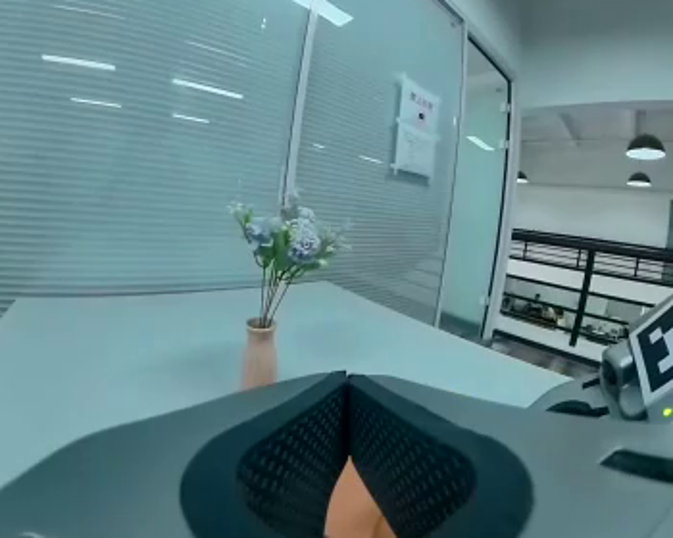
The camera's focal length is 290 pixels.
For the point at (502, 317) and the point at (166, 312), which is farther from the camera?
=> the point at (502, 317)
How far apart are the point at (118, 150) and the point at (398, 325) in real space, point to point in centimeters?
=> 91.2 centimeters
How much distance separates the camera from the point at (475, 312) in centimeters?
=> 236.2 centimeters
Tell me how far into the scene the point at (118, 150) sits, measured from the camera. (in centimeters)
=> 65.4 centimeters
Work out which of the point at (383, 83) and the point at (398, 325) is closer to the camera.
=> the point at (398, 325)
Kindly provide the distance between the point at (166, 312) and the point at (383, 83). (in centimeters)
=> 123.3 centimeters
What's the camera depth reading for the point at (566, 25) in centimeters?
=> 161.4 centimeters
